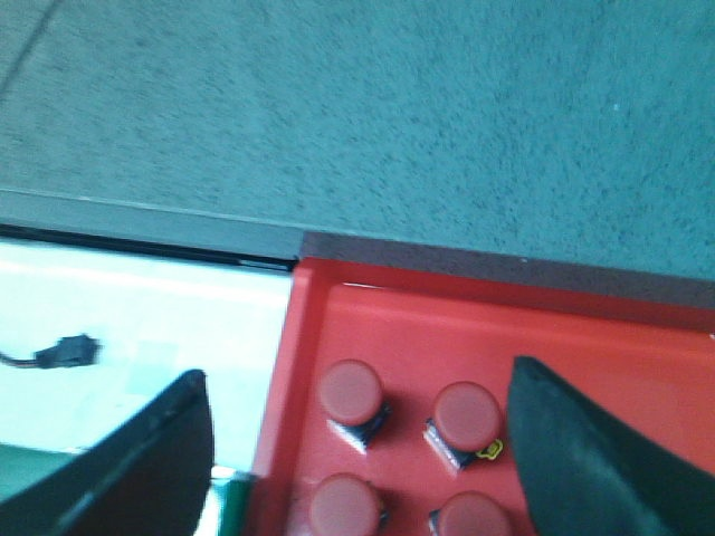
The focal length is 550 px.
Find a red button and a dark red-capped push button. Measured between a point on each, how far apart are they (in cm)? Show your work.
Red button: pixel (346, 503), depth ~ 28.9 cm
Dark red-capped push button: pixel (470, 514), depth ~ 28.5 cm
Gap across the image ~ 6.4 cm
Depth gap = 28.9 - 28.5 = 0.4 cm
Total distance = sqrt(gap across the image**2 + depth gap**2) = sqrt(6.4**2 + 0.4**2) = 6.4 cm
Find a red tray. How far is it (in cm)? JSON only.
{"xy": [428, 329], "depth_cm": 41.3}
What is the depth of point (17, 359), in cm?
41.4
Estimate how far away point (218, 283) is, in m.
0.44
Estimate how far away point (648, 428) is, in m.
0.38
